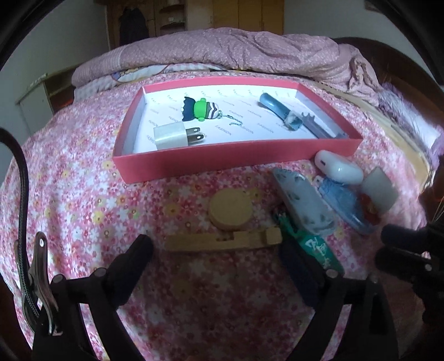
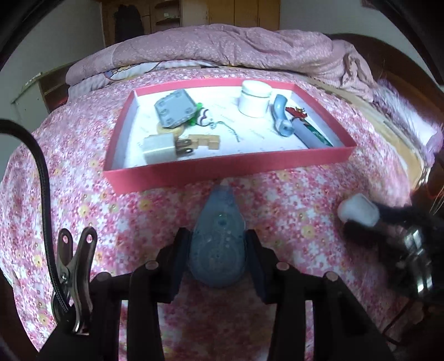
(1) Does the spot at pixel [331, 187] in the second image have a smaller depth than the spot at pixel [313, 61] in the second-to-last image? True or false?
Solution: True
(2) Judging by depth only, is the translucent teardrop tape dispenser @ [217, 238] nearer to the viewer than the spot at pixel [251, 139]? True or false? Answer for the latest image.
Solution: True
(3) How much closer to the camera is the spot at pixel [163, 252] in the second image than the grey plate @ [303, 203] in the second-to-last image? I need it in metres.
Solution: 0.02
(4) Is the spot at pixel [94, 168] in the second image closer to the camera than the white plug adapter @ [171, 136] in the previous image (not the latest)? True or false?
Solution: False
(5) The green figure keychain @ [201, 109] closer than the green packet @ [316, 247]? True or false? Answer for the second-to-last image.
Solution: False
